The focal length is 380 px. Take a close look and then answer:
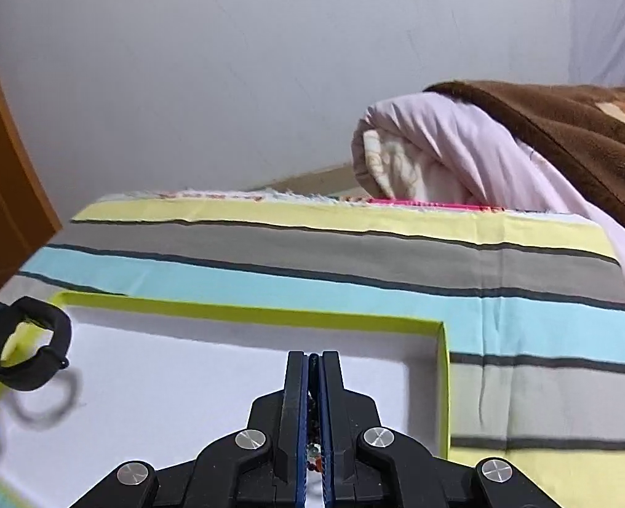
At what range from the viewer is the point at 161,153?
1.180 metres

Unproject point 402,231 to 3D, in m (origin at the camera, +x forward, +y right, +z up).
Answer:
(0.290, 0.070, 0.018)

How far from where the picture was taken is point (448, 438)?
0.426ft

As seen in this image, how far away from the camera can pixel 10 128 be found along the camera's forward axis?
0.694 meters

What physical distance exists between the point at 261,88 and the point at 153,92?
34.9 cm

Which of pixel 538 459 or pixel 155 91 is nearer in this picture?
pixel 538 459

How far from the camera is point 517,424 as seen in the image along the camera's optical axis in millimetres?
154

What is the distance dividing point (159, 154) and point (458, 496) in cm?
130.4

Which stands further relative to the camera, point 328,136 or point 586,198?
point 328,136

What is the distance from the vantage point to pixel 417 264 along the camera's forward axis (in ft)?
0.852

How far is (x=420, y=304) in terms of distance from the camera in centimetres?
23.3

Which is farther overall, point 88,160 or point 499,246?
point 88,160

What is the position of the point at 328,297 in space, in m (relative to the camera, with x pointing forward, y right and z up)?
(0.250, 0.011, -0.029)

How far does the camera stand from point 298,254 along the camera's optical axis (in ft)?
0.944

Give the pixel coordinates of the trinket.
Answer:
(314, 448)

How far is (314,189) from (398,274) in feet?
3.654

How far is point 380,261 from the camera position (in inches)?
10.56

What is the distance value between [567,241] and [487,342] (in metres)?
0.127
